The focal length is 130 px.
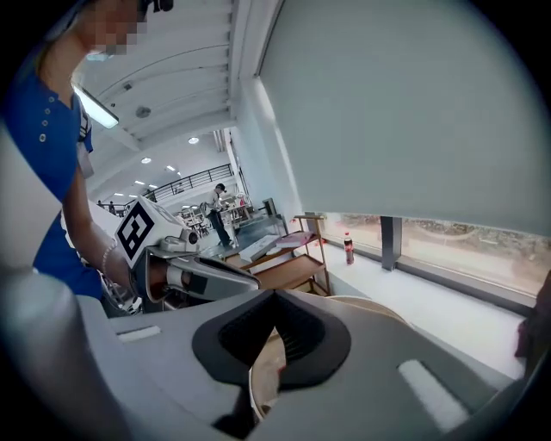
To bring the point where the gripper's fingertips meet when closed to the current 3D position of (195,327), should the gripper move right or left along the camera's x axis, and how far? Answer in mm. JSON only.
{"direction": "left", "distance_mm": 33}

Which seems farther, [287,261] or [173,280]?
[287,261]

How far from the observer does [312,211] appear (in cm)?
121.2

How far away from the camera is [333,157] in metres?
0.750

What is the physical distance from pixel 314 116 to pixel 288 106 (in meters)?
0.375

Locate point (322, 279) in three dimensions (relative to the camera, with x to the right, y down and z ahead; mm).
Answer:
(372, 445, 971)

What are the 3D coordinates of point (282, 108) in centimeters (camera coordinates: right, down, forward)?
(6.4, -109.7, 100.3)

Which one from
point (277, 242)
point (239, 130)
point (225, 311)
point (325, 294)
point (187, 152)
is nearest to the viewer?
point (225, 311)

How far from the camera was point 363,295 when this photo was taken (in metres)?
0.573

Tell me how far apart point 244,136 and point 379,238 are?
7.091 feet

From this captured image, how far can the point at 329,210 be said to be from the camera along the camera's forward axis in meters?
0.983

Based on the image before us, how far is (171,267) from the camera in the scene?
120 mm

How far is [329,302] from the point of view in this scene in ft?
0.257

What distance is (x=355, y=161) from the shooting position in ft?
2.008

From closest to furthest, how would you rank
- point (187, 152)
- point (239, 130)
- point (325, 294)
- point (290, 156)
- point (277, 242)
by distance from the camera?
point (277, 242) → point (325, 294) → point (290, 156) → point (239, 130) → point (187, 152)

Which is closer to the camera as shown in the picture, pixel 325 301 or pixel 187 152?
pixel 325 301

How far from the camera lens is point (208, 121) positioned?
5.903 feet

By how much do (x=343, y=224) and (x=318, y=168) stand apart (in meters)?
0.560

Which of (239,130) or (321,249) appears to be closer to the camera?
(321,249)

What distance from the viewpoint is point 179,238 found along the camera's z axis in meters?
0.153

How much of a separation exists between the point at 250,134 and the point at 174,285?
1.932 metres

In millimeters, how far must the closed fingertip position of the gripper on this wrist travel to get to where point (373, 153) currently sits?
733

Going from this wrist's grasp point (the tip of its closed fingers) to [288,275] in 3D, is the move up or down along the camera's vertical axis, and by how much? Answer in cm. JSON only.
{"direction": "down", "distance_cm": 30.5}

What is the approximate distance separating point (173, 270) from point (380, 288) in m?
0.859

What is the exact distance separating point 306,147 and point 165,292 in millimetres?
1162

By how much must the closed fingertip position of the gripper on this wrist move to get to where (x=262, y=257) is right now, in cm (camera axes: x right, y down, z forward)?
(-7.2, 13.9, 61.7)

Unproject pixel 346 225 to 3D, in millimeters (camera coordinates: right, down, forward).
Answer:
(637, 10, 1096)
